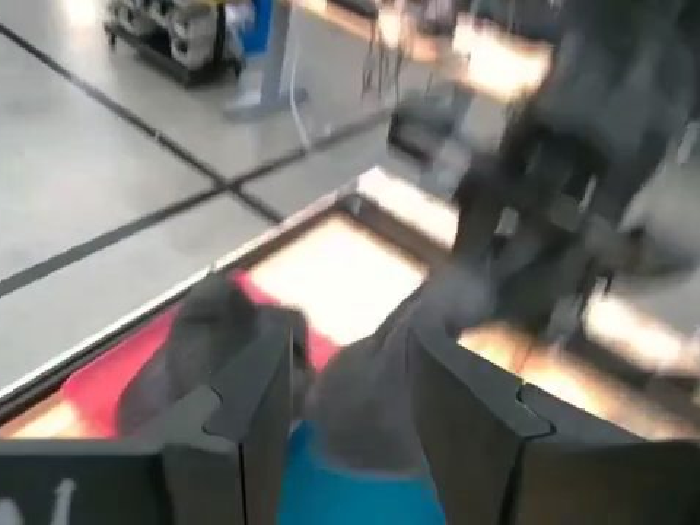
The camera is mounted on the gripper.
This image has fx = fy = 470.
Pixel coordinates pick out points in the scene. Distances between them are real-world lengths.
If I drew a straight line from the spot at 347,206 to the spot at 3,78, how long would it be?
approximately 294.2 cm
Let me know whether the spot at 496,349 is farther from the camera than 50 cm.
yes
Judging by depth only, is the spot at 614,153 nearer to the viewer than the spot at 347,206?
yes
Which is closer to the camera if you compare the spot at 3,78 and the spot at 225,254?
the spot at 225,254
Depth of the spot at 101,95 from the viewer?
approximately 279.9 cm
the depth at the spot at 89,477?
approximately 3.3 cm
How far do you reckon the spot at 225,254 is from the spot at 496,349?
approximately 151.9 cm
